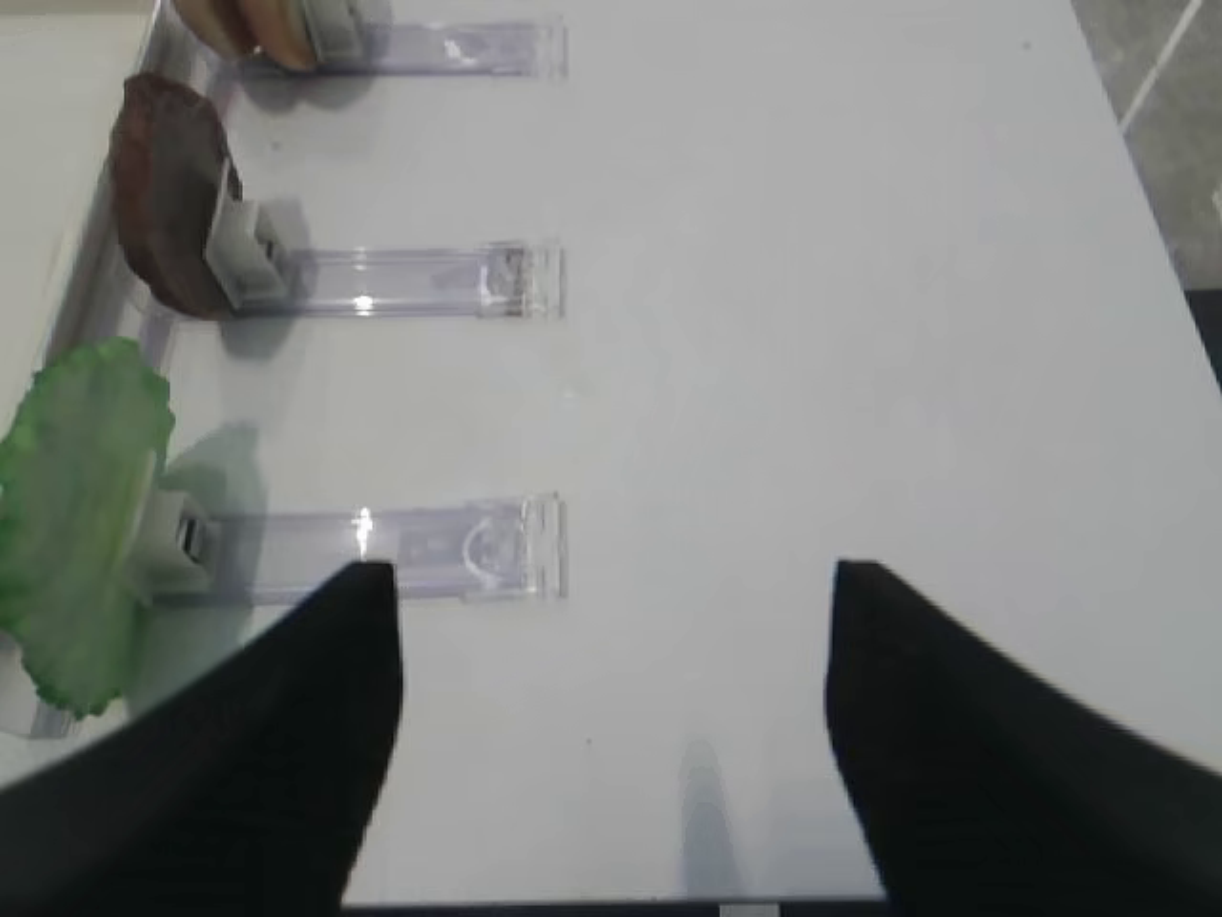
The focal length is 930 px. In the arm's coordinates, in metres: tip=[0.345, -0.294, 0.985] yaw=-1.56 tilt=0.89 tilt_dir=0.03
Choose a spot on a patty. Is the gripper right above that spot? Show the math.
Patty: pixel (167, 193)
Going straight down, the gripper lands at: (621, 820)
Offset right in the picture ≈ -0.161 m
Offset up in the picture ≈ 0.199 m
Picture right, in the arm's axes = (cos(yaw), sin(yaw)) = (cos(-1.56), sin(-1.56)) = (0.011, -1.000)
Picture up, in the arm's axes = (-sin(yaw), cos(yaw)) = (1.000, 0.011)
Move = offset right × picture right + offset up × picture up = -0.161 × (0.011, -1.000) + 0.199 × (1.000, 0.011) = (0.197, 0.163) m
Target = tip + move = (0.345, -0.294) + (0.197, 0.163) = (0.542, -0.131) m
Distance to move = √(0.197² + 0.163²) = 0.256 m
Lined up (within 0.02 m)? 0.256 ≥ 0.02, so no
